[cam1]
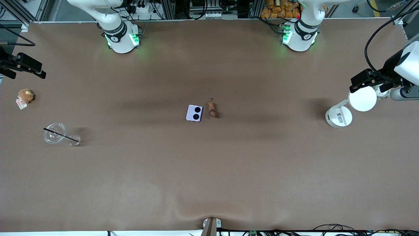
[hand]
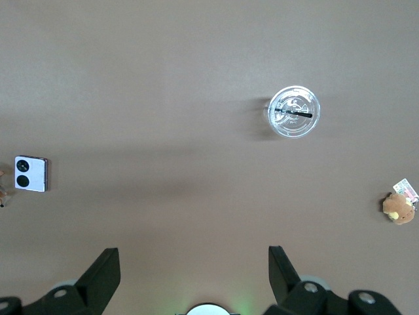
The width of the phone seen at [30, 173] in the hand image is 84 millimeters.
